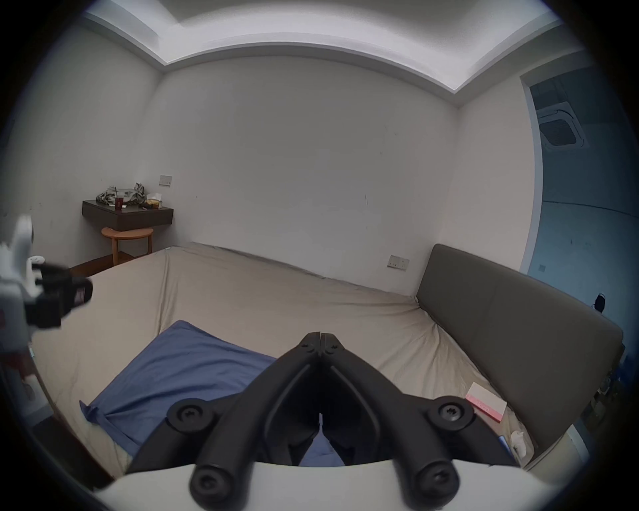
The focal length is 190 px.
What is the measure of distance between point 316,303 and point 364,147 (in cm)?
115.6

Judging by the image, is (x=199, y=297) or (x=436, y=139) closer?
(x=199, y=297)

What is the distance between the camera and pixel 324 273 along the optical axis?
4.846ft

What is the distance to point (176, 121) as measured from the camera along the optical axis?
1169 mm

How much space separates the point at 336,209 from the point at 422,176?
75.5 centimetres

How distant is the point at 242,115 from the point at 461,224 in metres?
1.905

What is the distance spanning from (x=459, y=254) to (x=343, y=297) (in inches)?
32.48

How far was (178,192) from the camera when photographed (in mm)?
1335

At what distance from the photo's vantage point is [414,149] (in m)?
1.236

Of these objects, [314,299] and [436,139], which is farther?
[436,139]

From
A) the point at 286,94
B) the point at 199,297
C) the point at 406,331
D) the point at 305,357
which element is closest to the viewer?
the point at 305,357

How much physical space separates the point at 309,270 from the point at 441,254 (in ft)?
3.373

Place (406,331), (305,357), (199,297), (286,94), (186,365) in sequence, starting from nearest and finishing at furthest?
(305,357), (186,365), (199,297), (406,331), (286,94)

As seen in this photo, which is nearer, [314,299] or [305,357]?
[305,357]

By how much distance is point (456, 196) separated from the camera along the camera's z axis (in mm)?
1202

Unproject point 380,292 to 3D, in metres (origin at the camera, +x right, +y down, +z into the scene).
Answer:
(0.480, 0.284, 1.412)

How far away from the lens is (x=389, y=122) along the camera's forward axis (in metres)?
1.194

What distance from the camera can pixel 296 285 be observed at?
1.162 meters

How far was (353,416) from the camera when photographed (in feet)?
0.197

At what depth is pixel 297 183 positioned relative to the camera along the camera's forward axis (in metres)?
1.324

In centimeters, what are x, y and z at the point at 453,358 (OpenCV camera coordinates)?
(66.2, 50.8, 69.4)

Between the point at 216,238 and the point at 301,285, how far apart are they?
84.6 cm

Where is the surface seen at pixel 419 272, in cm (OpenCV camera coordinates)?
(85.1, 13.9, 145.9)
